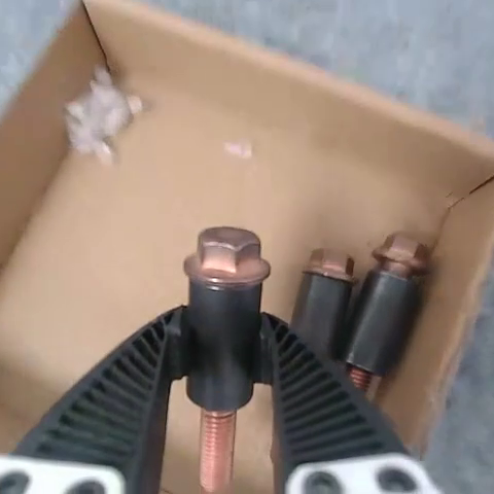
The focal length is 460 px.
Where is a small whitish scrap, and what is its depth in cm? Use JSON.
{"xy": [98, 113], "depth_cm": 22.1}
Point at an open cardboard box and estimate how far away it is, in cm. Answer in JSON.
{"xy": [2, 196], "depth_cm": 20.4}
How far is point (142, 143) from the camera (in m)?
0.221
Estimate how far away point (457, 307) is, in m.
0.161
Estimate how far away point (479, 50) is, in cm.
22.9
